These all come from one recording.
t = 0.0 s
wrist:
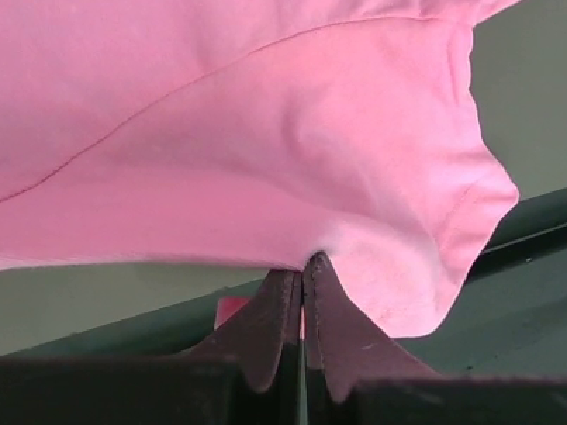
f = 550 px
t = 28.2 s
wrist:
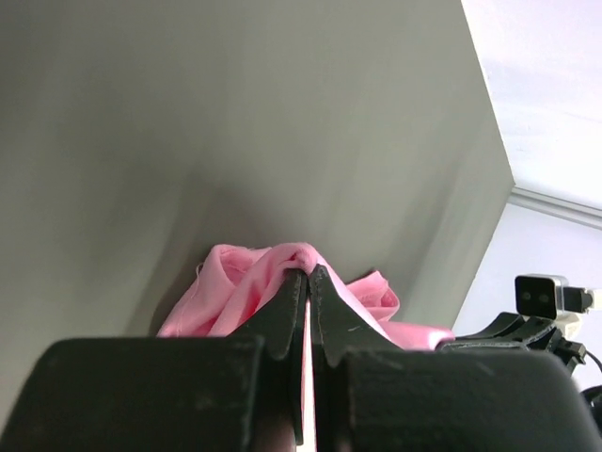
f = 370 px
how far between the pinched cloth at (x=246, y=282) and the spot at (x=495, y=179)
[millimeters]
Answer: 516 millimetres
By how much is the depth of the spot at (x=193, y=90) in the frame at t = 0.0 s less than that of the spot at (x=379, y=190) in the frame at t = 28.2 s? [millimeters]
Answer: 78 millimetres
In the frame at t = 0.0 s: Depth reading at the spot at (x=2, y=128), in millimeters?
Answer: 175 millimetres
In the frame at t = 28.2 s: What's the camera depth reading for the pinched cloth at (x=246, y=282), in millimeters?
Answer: 151 millimetres
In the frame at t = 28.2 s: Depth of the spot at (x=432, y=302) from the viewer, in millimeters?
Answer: 515 millimetres
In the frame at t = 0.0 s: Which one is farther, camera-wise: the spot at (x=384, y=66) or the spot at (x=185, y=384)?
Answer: The spot at (x=384, y=66)
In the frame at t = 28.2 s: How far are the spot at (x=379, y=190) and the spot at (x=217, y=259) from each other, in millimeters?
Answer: 150 millimetres
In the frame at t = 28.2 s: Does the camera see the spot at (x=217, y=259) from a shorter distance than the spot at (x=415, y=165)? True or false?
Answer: True
